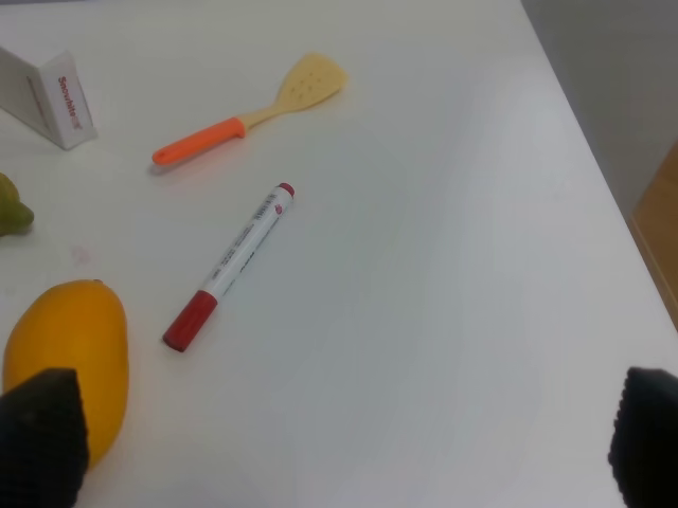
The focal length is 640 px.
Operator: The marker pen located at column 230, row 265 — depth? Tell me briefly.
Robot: 41.8cm.
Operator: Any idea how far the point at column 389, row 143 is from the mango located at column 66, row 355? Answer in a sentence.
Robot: It's about 29.4cm.
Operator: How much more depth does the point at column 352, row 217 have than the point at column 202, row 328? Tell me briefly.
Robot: Estimated 6.5cm.
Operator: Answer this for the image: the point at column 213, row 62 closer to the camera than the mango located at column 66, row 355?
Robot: No.
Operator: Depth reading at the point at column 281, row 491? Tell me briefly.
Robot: 34.2cm or so.
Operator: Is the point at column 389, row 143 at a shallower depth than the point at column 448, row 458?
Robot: No.
